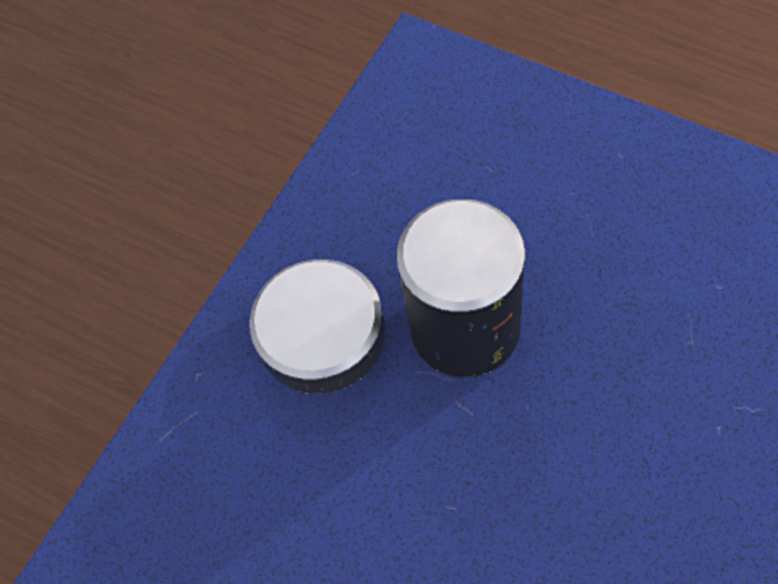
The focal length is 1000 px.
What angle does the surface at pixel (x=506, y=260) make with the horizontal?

1°.

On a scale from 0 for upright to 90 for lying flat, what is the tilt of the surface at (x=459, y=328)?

0°.

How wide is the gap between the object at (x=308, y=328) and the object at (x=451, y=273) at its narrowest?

0.6 inches.

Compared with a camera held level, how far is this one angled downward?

63°.

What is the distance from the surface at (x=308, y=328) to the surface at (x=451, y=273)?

4.7 inches.

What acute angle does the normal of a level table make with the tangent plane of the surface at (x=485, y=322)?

0°.

